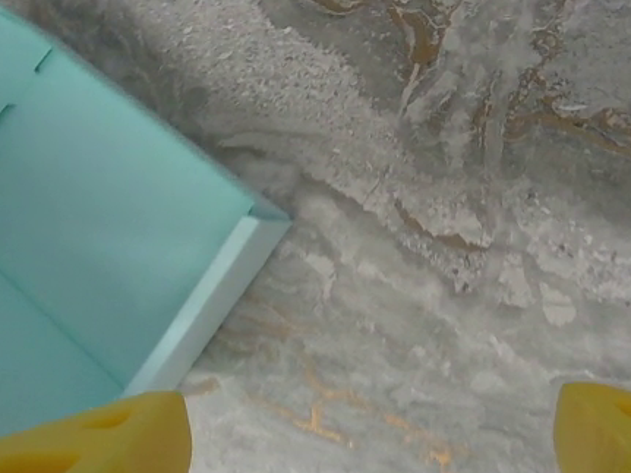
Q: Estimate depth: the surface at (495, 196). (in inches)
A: Approximately 8.5 inches.
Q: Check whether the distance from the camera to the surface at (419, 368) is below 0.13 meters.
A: No.
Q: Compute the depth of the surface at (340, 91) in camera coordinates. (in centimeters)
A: Approximately 23.6 centimeters.
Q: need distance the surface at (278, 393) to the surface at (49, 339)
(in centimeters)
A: Approximately 10.1 centimeters.
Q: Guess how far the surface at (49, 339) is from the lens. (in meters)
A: Approximately 0.253 meters.
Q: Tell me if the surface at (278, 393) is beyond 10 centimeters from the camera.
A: Yes.
